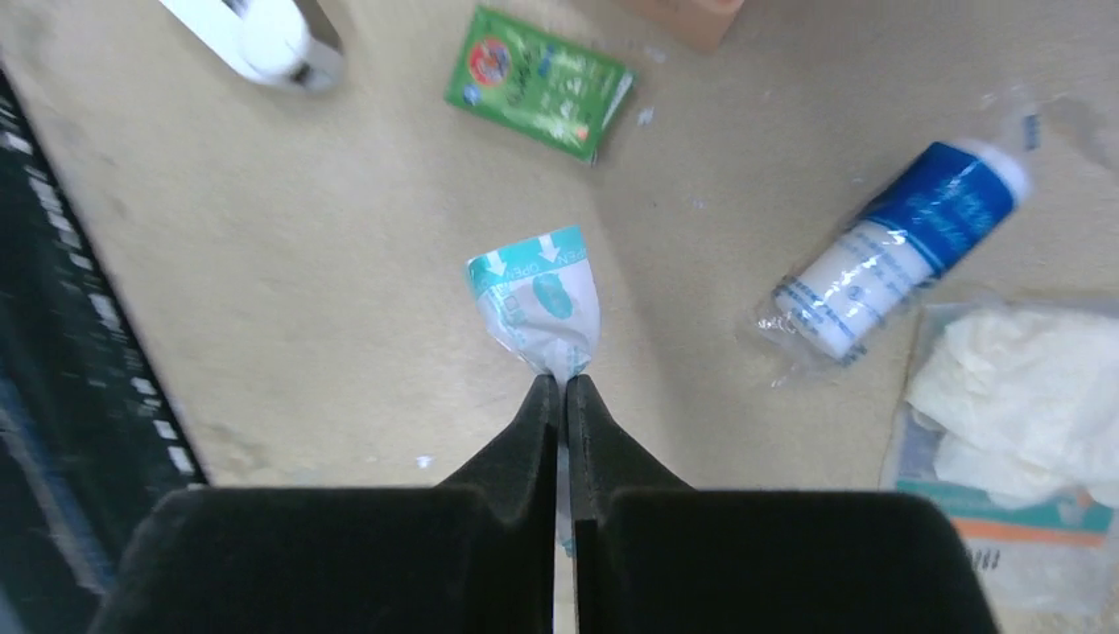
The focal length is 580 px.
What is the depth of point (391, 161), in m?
0.222
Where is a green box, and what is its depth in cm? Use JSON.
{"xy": [533, 82], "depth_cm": 19.4}
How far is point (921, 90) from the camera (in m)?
0.202
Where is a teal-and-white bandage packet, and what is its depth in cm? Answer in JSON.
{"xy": [529, 278], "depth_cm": 13.7}
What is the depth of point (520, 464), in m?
0.088
